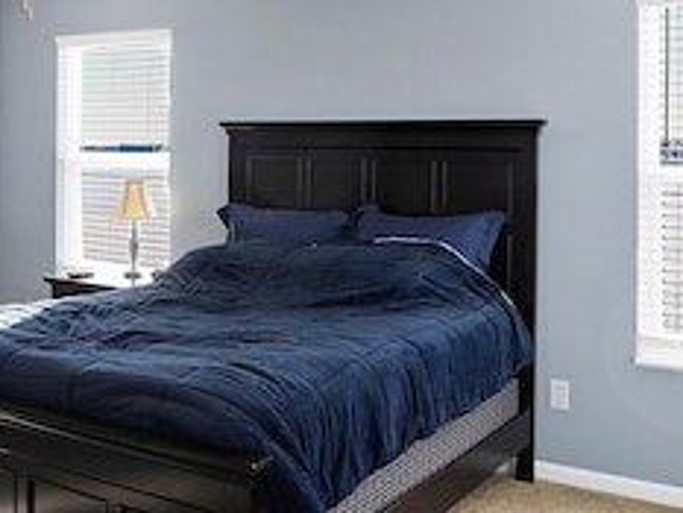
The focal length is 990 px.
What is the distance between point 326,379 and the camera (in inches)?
113

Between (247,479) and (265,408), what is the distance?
0.21 metres

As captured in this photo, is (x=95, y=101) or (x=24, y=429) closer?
(x=24, y=429)

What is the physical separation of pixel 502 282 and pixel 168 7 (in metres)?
2.47

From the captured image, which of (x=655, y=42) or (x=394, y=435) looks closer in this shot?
(x=394, y=435)

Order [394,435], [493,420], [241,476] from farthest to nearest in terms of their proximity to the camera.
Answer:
[493,420] → [394,435] → [241,476]

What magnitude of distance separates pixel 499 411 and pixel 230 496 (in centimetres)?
196

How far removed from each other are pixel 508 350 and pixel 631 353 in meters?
0.53

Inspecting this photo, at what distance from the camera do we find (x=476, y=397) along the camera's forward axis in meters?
3.80

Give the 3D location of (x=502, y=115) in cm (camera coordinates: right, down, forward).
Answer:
(71, -64, 447)

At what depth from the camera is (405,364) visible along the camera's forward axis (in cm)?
326

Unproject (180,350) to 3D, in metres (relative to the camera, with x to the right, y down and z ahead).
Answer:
(-0.51, 0.28, 3.07)

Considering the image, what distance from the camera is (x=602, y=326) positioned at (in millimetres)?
4341

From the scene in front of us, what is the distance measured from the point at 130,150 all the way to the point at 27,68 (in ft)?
3.20

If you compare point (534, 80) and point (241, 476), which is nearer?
point (241, 476)

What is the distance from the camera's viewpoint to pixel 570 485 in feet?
14.6

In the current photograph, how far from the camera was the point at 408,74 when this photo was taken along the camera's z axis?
185 inches

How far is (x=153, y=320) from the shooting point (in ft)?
11.7

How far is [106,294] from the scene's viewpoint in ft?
13.6

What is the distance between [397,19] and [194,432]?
2768mm

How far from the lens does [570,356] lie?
4.42 metres

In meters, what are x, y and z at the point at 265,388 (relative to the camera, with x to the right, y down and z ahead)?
(-0.21, 0.34, 2.67)

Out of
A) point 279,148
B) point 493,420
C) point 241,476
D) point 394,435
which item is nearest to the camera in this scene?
point 241,476
